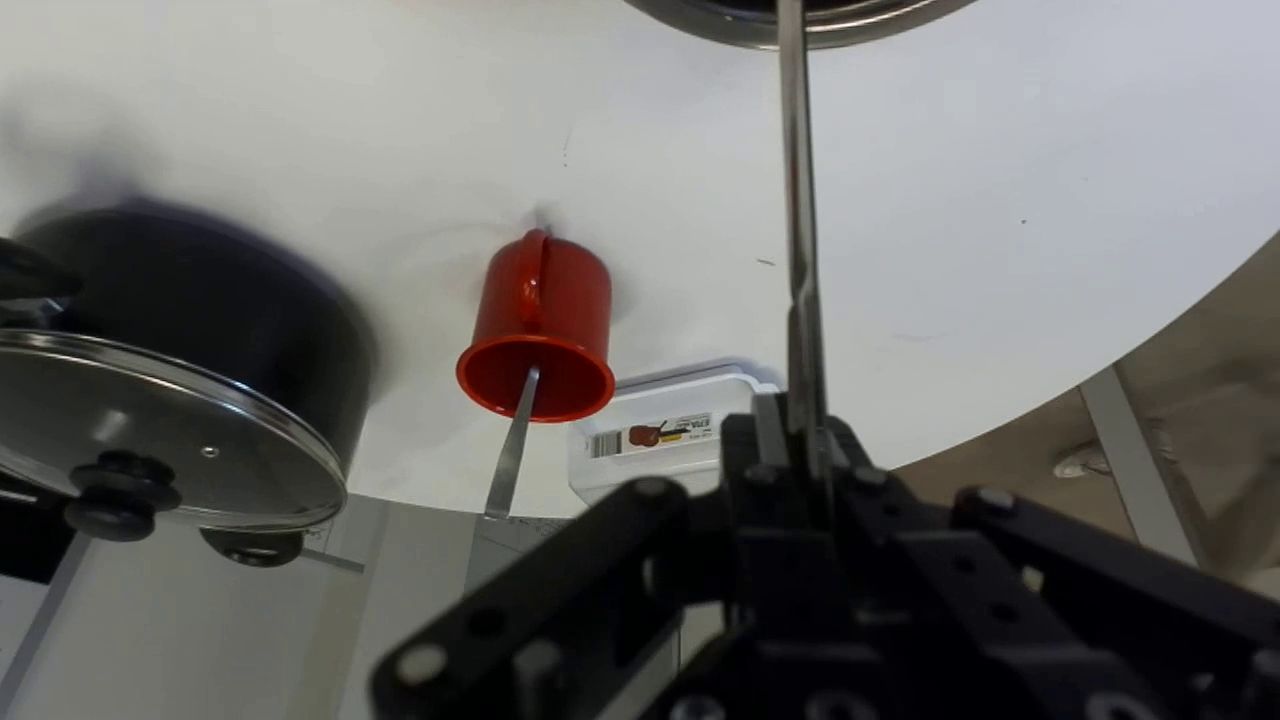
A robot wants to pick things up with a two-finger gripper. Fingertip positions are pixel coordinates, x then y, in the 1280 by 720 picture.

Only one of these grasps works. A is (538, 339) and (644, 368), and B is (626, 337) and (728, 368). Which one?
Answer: A

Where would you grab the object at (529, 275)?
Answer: [[439, 387], [567, 432]]

